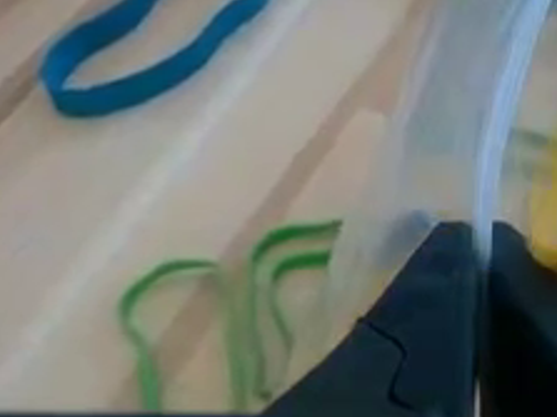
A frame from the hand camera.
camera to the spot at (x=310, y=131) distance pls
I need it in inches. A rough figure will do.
Approximately 12 in.
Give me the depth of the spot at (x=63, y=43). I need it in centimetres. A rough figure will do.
Approximately 33 cm.
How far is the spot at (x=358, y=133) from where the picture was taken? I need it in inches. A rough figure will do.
Approximately 12 in.
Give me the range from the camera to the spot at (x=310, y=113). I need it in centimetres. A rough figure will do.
Approximately 31 cm.
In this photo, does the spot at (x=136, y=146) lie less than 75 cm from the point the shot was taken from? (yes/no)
Yes.
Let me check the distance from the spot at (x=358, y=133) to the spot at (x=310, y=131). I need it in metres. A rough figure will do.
Approximately 0.02 m.
